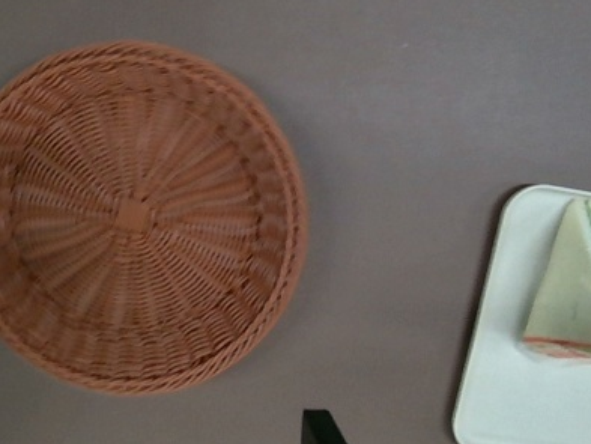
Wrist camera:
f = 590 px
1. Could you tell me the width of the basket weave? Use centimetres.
29.2
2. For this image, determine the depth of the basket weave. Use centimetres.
51.2
